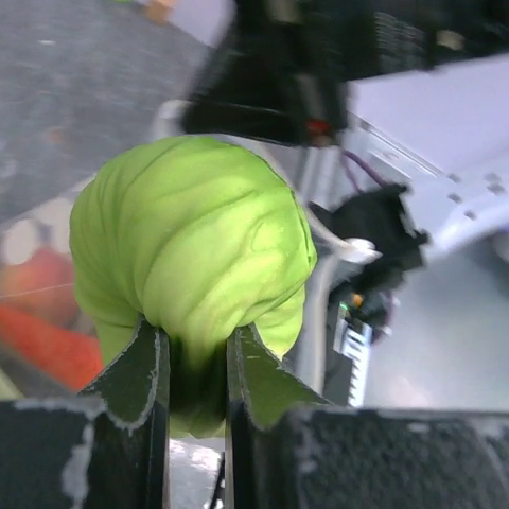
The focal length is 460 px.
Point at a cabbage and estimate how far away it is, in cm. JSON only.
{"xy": [193, 253], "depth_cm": 10.8}
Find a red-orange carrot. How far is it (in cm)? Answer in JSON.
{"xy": [56, 349], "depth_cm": 29.1}
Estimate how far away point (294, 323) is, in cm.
14.0
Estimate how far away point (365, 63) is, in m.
0.19
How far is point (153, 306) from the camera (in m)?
0.11
